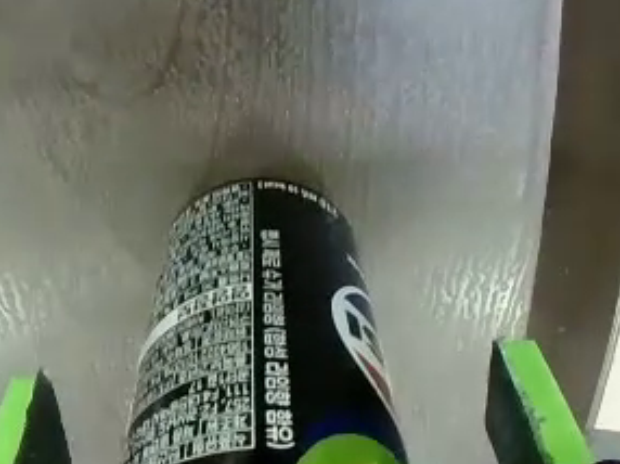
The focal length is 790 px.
Measured from the camera, pixel (391, 447) is 0.13m away.
The camera sees pixel (196, 213) at a depth of 0.19m.
The depth of pixel (595, 116) is 0.20m.
From the lens, pixel (545, 142) is about 0.21m away.
